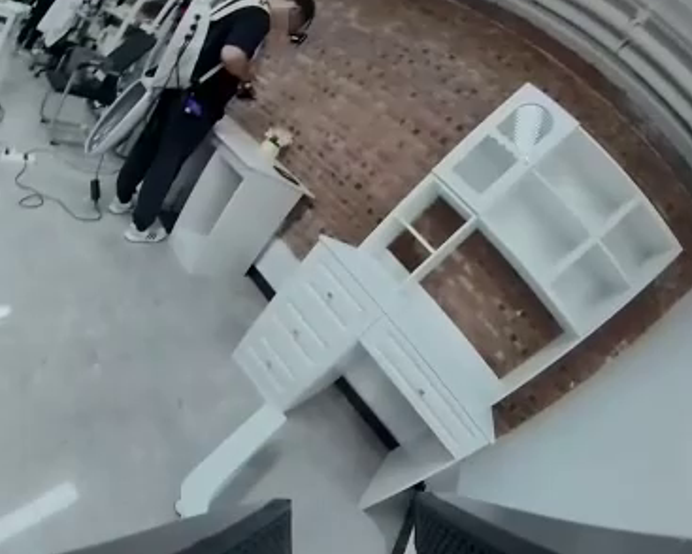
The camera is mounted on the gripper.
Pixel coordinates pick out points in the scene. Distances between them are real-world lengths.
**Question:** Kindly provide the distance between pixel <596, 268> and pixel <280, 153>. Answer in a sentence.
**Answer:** Measured in 3D, the distance from pixel <596, 268> to pixel <280, 153> is 200 centimeters.

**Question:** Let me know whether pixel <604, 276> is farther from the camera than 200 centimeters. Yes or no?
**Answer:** no

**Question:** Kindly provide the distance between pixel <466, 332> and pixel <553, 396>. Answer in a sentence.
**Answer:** The Euclidean distance from pixel <466, 332> to pixel <553, 396> measures 61 centimeters.

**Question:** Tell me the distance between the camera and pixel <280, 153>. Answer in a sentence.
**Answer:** The camera sees pixel <280, 153> at a depth of 199 centimeters.

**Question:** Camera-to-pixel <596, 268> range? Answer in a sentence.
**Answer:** Seen from the camera, pixel <596, 268> lies at a depth of 112 centimeters.

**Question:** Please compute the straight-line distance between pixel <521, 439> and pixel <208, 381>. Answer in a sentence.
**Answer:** The distance of pixel <521, 439> from pixel <208, 381> is about 155 centimeters.

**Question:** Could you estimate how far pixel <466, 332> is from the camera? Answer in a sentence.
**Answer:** Measured from the camera, pixel <466, 332> is 146 centimeters away.

